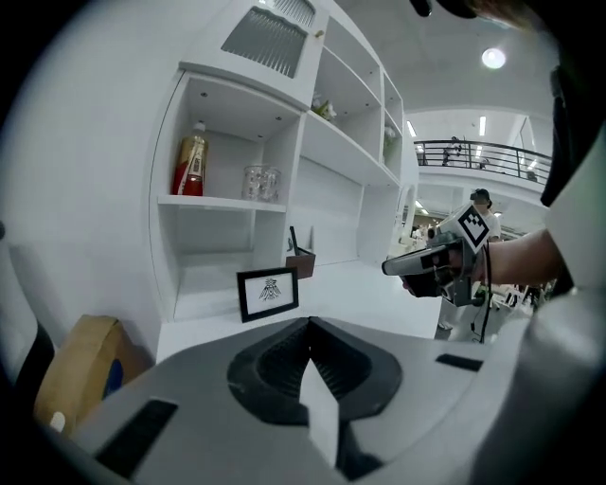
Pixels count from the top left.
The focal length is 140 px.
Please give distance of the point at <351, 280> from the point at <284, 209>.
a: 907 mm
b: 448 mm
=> b: 448 mm
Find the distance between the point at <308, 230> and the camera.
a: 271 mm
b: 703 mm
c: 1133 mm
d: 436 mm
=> b: 703 mm
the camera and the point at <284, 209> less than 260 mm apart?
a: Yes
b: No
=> b: No
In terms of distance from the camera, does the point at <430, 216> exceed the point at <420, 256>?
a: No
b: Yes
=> b: Yes
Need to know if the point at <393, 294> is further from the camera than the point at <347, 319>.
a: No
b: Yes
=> b: Yes
